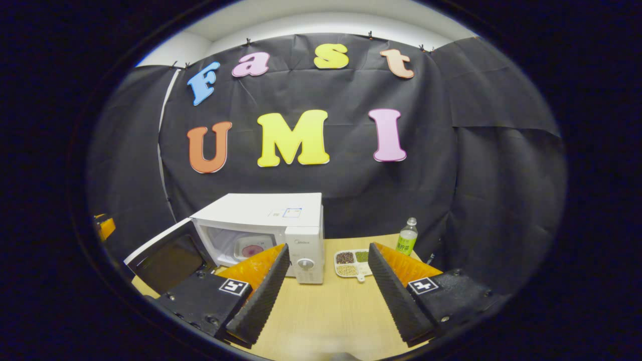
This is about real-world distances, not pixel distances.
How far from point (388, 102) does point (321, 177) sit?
57.4 cm

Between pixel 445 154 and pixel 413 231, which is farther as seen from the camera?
pixel 445 154

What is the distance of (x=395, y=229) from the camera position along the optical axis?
2.733 ft

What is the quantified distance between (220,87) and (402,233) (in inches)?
46.93

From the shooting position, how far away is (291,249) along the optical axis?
0.362m

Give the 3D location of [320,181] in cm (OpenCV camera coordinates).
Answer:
(-1.3, -1.7, 78.3)

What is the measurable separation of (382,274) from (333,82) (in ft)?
2.902

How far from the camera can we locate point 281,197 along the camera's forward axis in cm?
60.1

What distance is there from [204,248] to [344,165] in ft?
2.369

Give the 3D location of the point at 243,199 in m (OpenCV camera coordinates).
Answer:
(-0.325, 0.067, 0.591)

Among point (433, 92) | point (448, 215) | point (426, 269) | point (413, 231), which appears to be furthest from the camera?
point (448, 215)

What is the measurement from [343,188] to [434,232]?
728 millimetres

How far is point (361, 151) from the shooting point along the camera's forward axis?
2.431 ft

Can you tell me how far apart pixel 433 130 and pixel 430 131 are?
3.0cm

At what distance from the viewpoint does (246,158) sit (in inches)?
28.74

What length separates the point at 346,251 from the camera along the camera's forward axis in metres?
0.595

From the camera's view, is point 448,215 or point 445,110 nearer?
point 445,110

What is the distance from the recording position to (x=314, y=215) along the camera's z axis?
43.4 cm

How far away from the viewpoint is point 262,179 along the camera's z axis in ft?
2.514

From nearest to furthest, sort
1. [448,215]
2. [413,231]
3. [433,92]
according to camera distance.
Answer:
[413,231] < [433,92] < [448,215]

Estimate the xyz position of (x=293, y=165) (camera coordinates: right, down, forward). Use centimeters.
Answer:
(-14.5, -10.8, 76.4)

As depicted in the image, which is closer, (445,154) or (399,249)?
(399,249)

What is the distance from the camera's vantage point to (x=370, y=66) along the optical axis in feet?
2.047
